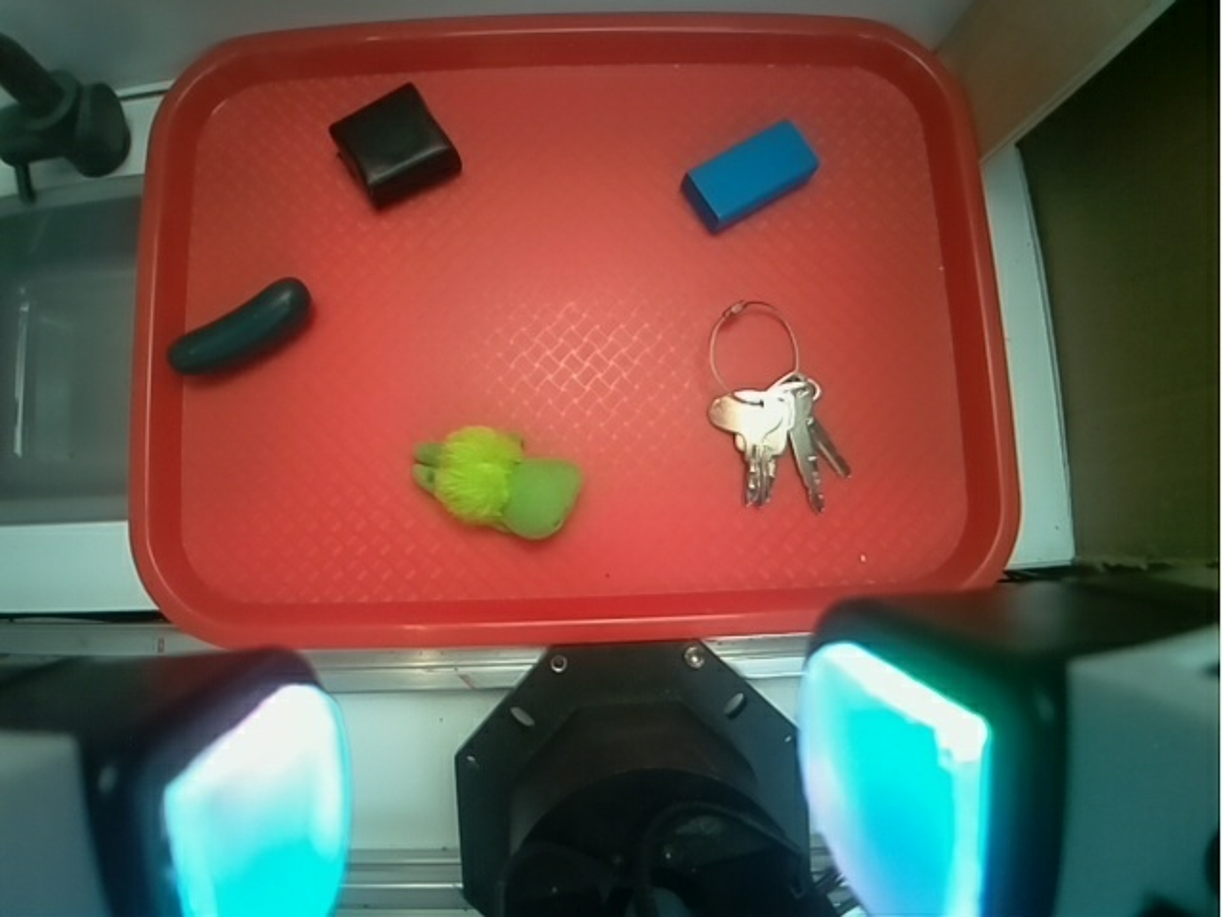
Question: How wide must the gripper open to fit around the pickle?
Answer: 2.2 cm

Question: What's the range from the camera to the pickle?
[a] 27.6 cm
[b] 188.8 cm
[c] 99.4 cm
[d] 52.3 cm
Answer: a

